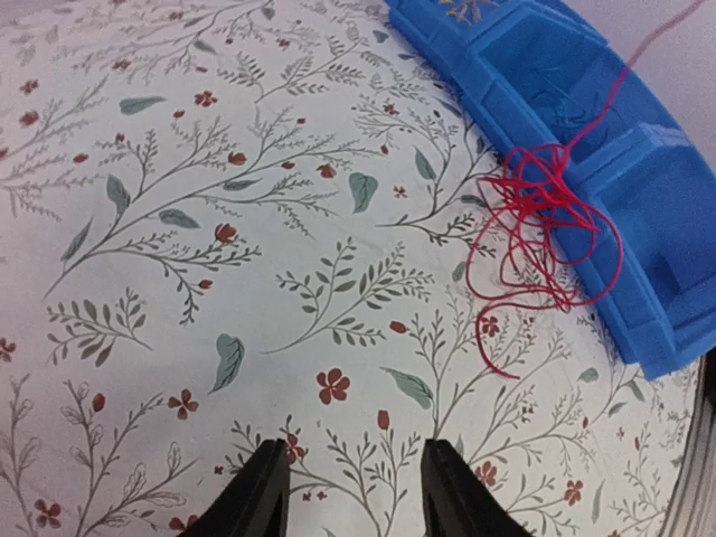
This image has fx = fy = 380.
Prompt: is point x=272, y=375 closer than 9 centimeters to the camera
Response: Nope.

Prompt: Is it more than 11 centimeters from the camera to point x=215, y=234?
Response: Yep.

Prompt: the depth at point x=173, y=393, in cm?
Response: 14.5

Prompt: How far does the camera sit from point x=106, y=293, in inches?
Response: 6.0

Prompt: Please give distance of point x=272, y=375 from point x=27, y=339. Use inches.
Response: 4.7

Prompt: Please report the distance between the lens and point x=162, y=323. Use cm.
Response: 15.7

